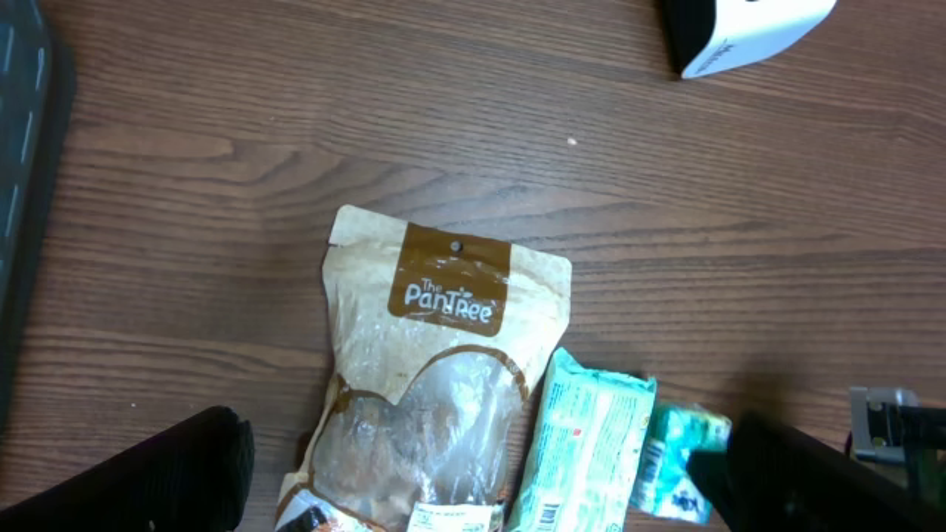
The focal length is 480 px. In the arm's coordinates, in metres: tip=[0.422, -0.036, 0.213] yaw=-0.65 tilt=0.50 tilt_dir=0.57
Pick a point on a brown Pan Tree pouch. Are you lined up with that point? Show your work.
Brown Pan Tree pouch: at (448, 302)
Spot straight below the gripper: (415, 328)
Offset right in the image ≈ 0.020 m
Offset up in the image ≈ 0.015 m
Image right, in the arm's axes = (cos(yaw), sin(yaw)) = (cos(-0.65), sin(-0.65)) = (0.796, -0.605)
Image up, in the arm's axes = (-sin(yaw), cos(yaw)) = (0.605, 0.796)
Move = offset right × image right + offset up × image up = 0.020 × (0.796, -0.605) + 0.015 × (0.605, 0.796) = (0.025, 0.000) m
New position = tip + move = (0.422, -0.036) + (0.025, 0.000) = (0.447, -0.036) m
Length of the move = √(0.025² + 0.000²) = 0.025 m
Lined up (within 0.02 m)? 0.025 ≥ 0.02, so no
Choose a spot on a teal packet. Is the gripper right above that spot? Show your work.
Teal packet: at (596, 408)
Spot straight below the gripper: (415, 328)
Offset right in the image ≈ 0.115 m
Offset up in the image ≈ -0.052 m
Image right, in the arm's axes = (cos(yaw), sin(yaw)) = (cos(-0.65), sin(-0.65)) = (0.796, -0.605)
Image up, in the arm's axes = (-sin(yaw), cos(yaw)) = (0.605, 0.796)
Move = offset right × image right + offset up × image up = 0.115 × (0.796, -0.605) + (-0.052) × (0.605, 0.796) = (0.060, -0.111) m
New position = tip + move = (0.422, -0.036) + (0.060, -0.111) = (0.482, -0.147) m
Length of the move = √(0.060² + (-0.111)²) = 0.126 m
Lined up (within 0.02 m)? 0.126 ≥ 0.02, so no
